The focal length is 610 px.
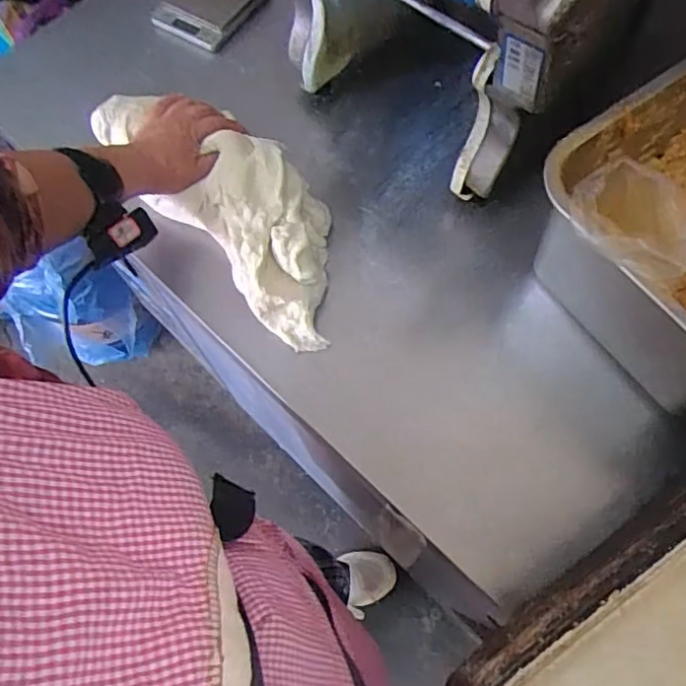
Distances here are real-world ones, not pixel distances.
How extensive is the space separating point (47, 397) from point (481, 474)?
1.286 ft

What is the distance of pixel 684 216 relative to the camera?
0.42 metres

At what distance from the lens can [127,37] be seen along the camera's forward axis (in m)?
0.79

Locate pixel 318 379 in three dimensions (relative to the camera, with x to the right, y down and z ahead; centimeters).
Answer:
(-2.4, 3.6, 59.3)

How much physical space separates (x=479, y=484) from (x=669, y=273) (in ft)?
0.79

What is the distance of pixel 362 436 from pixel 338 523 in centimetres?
78.9

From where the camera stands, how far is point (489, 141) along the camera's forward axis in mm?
572

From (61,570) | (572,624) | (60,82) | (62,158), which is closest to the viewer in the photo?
(61,570)

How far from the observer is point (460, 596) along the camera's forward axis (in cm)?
106.7

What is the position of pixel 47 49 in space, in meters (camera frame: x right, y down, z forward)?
(-0.423, -0.420, 0.874)

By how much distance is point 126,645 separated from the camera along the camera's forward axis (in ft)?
0.79

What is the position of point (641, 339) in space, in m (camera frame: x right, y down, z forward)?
(0.260, -0.003, 0.532)

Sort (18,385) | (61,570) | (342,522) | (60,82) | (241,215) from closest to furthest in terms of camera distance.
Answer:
(61,570) → (18,385) → (241,215) → (60,82) → (342,522)

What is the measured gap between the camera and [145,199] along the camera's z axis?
2.089 ft

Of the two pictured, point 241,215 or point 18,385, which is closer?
point 18,385

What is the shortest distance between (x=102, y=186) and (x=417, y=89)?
0.39m

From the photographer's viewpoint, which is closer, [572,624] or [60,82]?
[572,624]

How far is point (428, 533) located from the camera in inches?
21.14

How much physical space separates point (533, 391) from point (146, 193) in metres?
0.44

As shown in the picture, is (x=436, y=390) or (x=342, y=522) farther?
(x=342, y=522)

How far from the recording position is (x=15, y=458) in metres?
0.25

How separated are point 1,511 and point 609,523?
1.566 feet

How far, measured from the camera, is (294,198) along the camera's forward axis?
1.924ft
